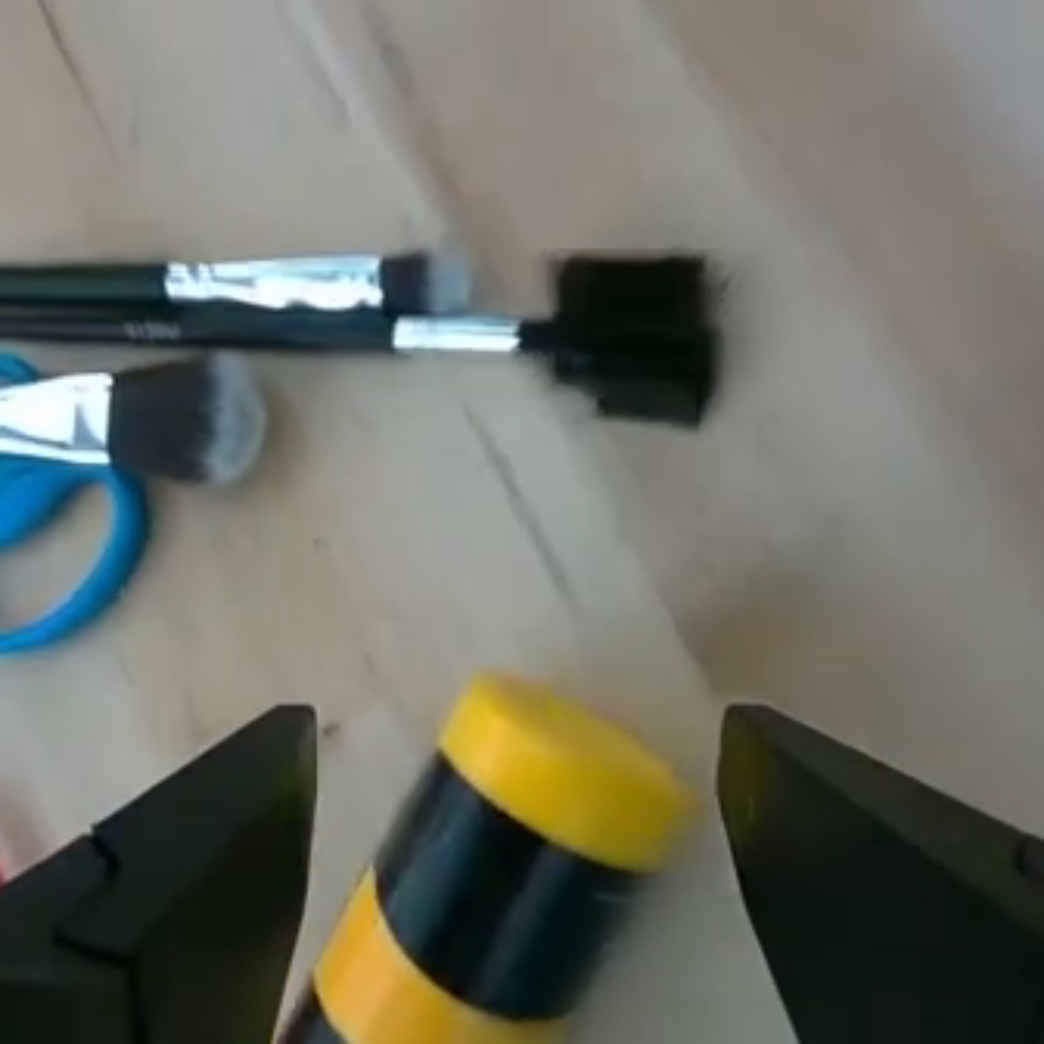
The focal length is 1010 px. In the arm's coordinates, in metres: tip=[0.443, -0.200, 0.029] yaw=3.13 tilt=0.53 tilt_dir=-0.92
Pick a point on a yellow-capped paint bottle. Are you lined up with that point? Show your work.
Yellow-capped paint bottle: at (486, 902)
Spot straight below the gripper: (559, 729)
Gap right in the image ≈ -0.009 m
Gap up in the image ≈ -0.021 m
Image right, in the arm's axes = (cos(yaw), sin(yaw)) = (cos(3.13), sin(3.13)) = (-1.000, 0.012)
Image up, in the arm's axes = (-sin(yaw), cos(yaw)) = (-0.012, -1.000)
Move = gap right * image right + gap up * image up = -0.009 * (-1.000, 0.012) + (-0.021) * (-0.012, -1.000) = (0.009, 0.021) m
Target = tip + move = (0.443, -0.200) + (0.009, 0.021) = (0.452, -0.179) m
Length of the move = sqrt(0.009^2 + 0.021^2) = 0.023 m
Lined up (within 0.02 m)? 0.023 >= 0.02, so no
